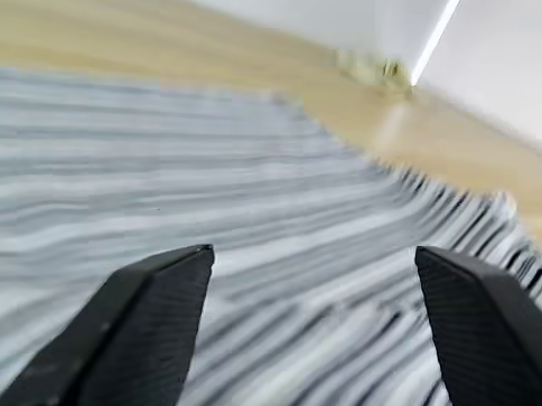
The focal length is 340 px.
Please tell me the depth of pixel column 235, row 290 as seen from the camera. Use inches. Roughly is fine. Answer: Maybe 7 inches.
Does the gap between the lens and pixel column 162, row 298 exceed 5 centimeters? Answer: Yes
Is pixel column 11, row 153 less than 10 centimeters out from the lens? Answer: No
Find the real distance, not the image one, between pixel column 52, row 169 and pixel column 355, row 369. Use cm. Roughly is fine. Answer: It comes to 19 centimeters.
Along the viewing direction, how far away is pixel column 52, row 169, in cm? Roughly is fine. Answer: I'd say 20 centimeters.
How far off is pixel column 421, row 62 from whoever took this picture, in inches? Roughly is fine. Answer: Around 36 inches.
